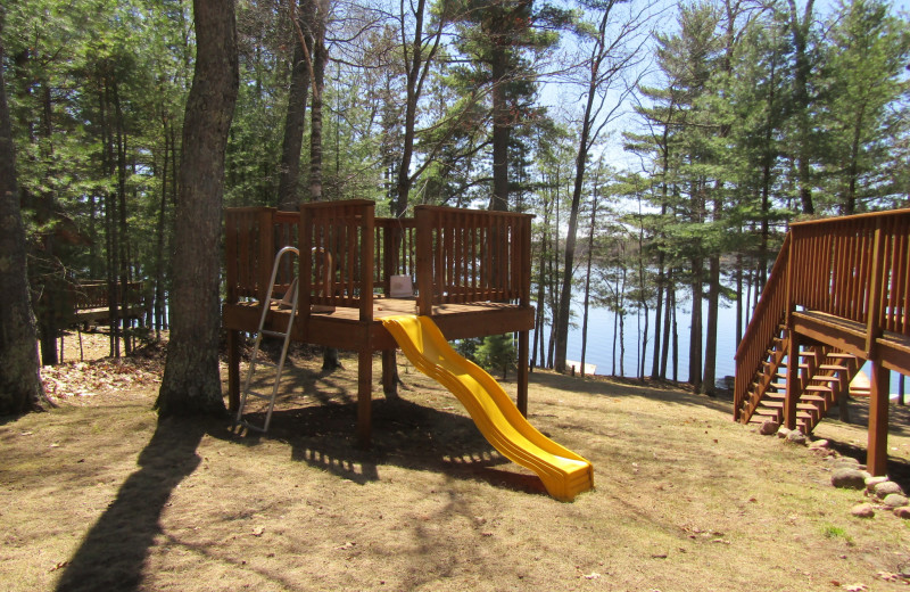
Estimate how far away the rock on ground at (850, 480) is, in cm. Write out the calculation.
Opposite edges: (830, 477), (865, 479)
True span ≈ 29.4 cm
Apparent span = sqrt((865 - 830)^2 + (479 - 477)^2) = 35 px
Focal length ≈ 550 px
Depth = focal length * true span / apparent span = 550 * 29.4 / 35 = 462.0 cm
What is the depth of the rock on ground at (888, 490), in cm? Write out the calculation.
Opposite edges: (874, 492), (900, 486)
True span ≈ 21.6 cm
Apparent span = sqrt((900 - 874)^2 + (492 - 486)^2) = 27 px
Depth = focal length * true span / apparent span = 550 * 21.6 / 27 = 440.0 cm
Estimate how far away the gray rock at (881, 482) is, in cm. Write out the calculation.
Opposite edges: (865, 488), (900, 486)
True span ≈ 28.4 cm
Apparent span = sqrt((900 - 865)^2 + (488 - 486)^2) = 35 px
Depth = focal length * true span / apparent span = 550 * 28.4 / 35 = 446.3 cm
